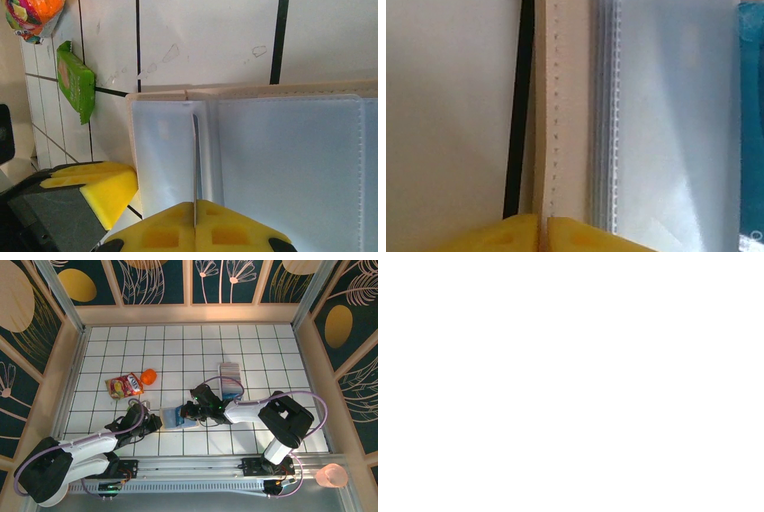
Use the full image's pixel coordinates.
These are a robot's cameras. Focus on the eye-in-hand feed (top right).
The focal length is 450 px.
1. Gripper aimed at the open card holder near (554,83), within 1.9 in? (Y/N)
Y
